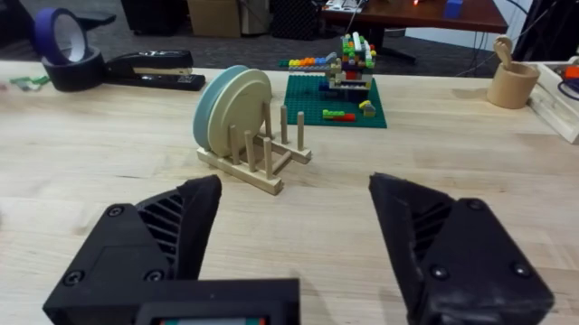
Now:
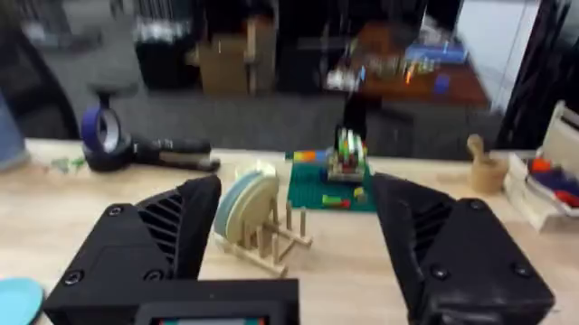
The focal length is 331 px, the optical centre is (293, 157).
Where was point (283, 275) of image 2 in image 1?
[278, 190]
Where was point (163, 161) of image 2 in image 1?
[138, 76]
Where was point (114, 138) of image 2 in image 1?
[80, 51]
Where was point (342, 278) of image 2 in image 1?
[346, 192]
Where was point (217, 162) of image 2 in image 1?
[201, 79]
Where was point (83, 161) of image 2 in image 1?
[47, 80]
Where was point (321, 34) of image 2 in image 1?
out of view
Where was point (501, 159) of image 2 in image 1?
[530, 66]
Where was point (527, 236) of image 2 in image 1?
[556, 149]
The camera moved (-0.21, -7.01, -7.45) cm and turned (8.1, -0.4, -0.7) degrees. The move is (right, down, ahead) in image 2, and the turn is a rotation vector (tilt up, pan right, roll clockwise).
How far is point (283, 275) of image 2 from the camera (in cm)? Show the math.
Match in image 1: (278, 190)
Lens distortion: small
Corrected for the turn = (278, 190) rotated by (-8.1, 0.4, 0.7) degrees = (279, 238)
Disparity in y = 238 - 275 = -37 px
Pixels from centre = 238 - 157 = 81 px
Depth = (focal length · move down - pixels from centre · move ahead) / disparity = (331 · (-7.01) - 81 · (-7.45)) / (-37) = (-2320.31 - (-603.45)) / (-37) = -1716.86 / (-37) = 46.4 cm
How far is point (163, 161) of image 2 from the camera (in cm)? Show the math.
Match in image 1: (138, 76)
Lens distortion: small
Corrected for the turn = (138, 76) rotated by (-8.1, 0.4, 0.7) degrees = (145, 123)
Disparity in y = 123 - 161 = -38 px
Pixels from centre = 123 - 157 = -34 px
Depth = (focal length · move down - pixels from centre · move ahead) / disparity = (331 · (-7.01) - (-34) · (-7.45)) / (-38) = (-2320.31 - 253.3) / (-38) = -2573.61 / (-38) = 67.7 cm
